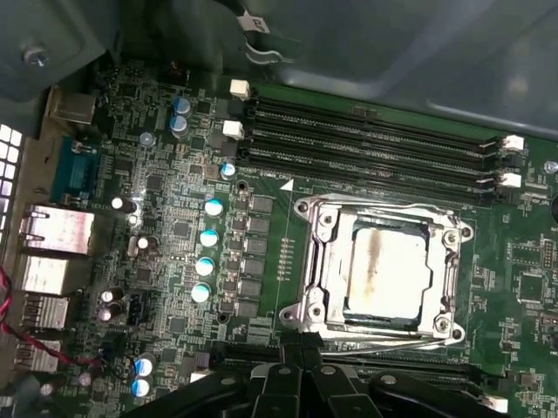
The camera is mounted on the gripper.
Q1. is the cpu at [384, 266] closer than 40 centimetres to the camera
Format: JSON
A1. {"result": true}

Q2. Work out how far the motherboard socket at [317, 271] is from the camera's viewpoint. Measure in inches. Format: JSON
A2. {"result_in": 6.9}

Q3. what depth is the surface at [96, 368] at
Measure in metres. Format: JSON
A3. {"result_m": 0.157}

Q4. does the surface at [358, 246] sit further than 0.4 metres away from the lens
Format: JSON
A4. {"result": false}

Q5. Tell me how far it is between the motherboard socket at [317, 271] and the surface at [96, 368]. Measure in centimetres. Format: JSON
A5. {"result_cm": 11.3}

